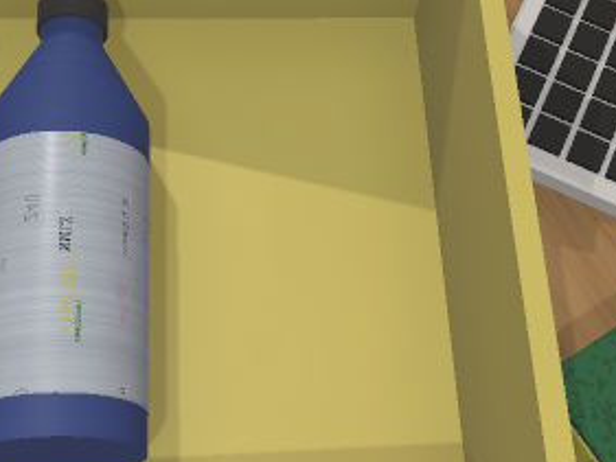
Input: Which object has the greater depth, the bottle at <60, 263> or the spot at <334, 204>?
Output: spot at <334, 204>
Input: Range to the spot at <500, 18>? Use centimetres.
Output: 42
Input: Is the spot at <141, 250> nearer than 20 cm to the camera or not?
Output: no
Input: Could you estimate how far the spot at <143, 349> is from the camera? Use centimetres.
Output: 44
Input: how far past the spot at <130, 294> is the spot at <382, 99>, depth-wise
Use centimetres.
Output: 10
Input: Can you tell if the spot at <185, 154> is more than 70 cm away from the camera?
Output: no
